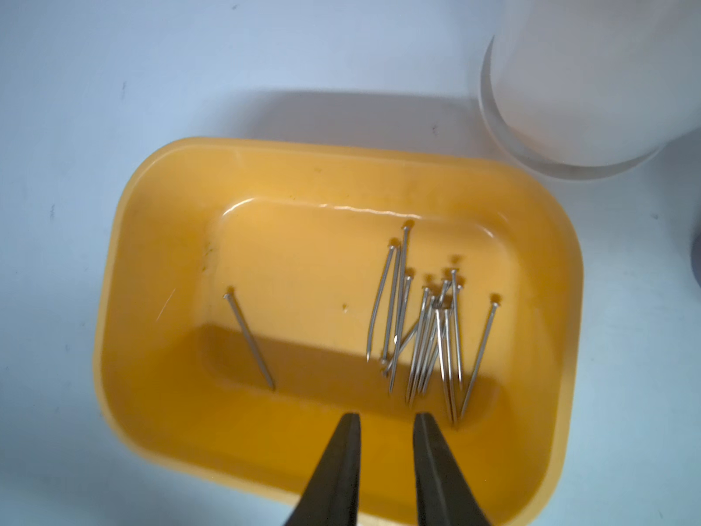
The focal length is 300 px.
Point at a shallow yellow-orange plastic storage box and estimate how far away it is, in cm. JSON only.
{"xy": [274, 220], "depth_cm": 21.7}
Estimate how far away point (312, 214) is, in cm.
21.3
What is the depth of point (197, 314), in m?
0.217
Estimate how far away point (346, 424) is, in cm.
8.6
